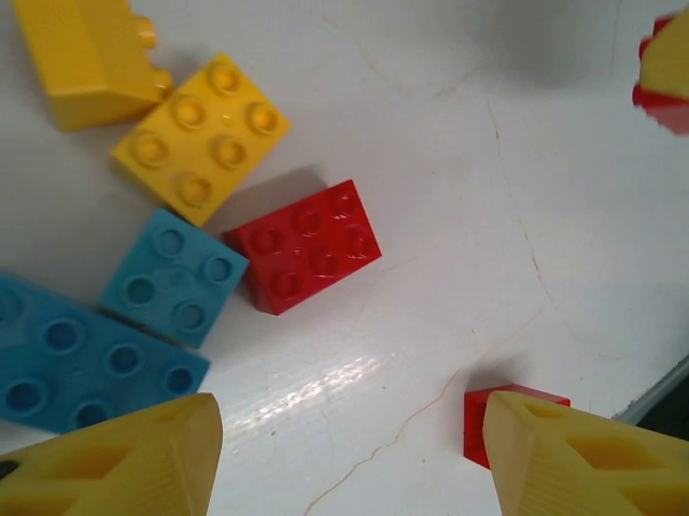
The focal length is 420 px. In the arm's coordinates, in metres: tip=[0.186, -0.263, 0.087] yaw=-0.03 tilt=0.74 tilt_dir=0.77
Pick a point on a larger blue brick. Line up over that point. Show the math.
Larger blue brick: pixel (75, 367)
Where the gripper would land: (248, 364)
Error right in the image ≈ -0.053 m
Error up in the image ≈ 0.008 m
Image right, in the arm's axes = (cos(yaw), sin(yaw)) = (cos(-0.03), sin(-0.03)) = (1.000, -0.030)
Image up, in the arm's axes = (-sin(yaw), cos(yaw)) = (0.030, 1.000)
Move = error right · image right + error up · image up = -0.053 · (1.000, -0.030) + 0.008 · (0.030, 1.000) = (-0.053, 0.010) m
Goal = tip + move = (0.186, -0.263) + (-0.053, 0.010) = (0.133, -0.253) m
Length of the move = √((-0.053)² + 0.010²) = 0.054 m
Lined up already (within 0.02 m)? 0.054 ≥ 0.02, so no
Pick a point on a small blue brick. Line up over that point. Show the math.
Small blue brick: pixel (170, 277)
Where the gripper would land: (248, 364)
Error right in the image ≈ -0.030 m
Error up in the image ≈ 0.031 m
Image right, in the arm's axes = (cos(yaw), sin(yaw)) = (cos(-0.03), sin(-0.03)) = (1.000, -0.030)
Image up, in the arm's axes = (-sin(yaw), cos(yaw)) = (0.030, 1.000)
Move = error right · image right + error up · image up = -0.030 · (1.000, -0.030) + 0.031 · (0.030, 1.000) = (-0.029, 0.032) m
Goal = tip + move = (0.186, -0.263) + (-0.029, 0.032) = (0.157, -0.231) m
Length of the move = √((-0.029)² + 0.032²) = 0.043 m
Lined up already (within 0.02 m)? 0.043 ≥ 0.02, so no
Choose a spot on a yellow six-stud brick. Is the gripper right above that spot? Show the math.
Yellow six-stud brick: pixel (201, 133)
Where the gripper would land: (248, 364)
Error right in the image ≈ -0.021 m
Error up in the image ≈ 0.075 m
Image right, in the arm's axes = (cos(yaw), sin(yaw)) = (cos(-0.03), sin(-0.03)) = (1.000, -0.030)
Image up, in the arm's axes = (-sin(yaw), cos(yaw)) = (0.030, 1.000)
Move = error right · image right + error up · image up = -0.021 · (1.000, -0.030) + 0.075 · (0.030, 1.000) = (-0.019, 0.076) m
Goal = tip + move = (0.186, -0.263) + (-0.019, 0.076) = (0.167, -0.187) m
Length of the move = √((-0.019)² + 0.076²) = 0.078 m
Lined up (within 0.02 m)? 0.078 ≥ 0.02, so no
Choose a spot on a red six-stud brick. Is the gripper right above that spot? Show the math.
Red six-stud brick: pixel (304, 245)
Where the gripper would land: (248, 364)
Error right in the image ≈ 0.013 m
Error up in the image ≈ 0.042 m
Image right, in the arm's axes = (cos(yaw), sin(yaw)) = (cos(-0.03), sin(-0.03)) = (1.000, -0.030)
Image up, in the arm's axes = (-sin(yaw), cos(yaw)) = (0.030, 1.000)
Move = error right · image right + error up · image up = 0.013 · (1.000, -0.030) + 0.042 · (0.030, 1.000) = (0.014, 0.042) m
Goal = tip + move = (0.186, -0.263) + (0.014, 0.042) = (0.200, -0.221) m
Length of the move = √(0.014² + 0.042²) = 0.044 m
Lined up (within 0.02 m)? 0.044 ≥ 0.02, so no
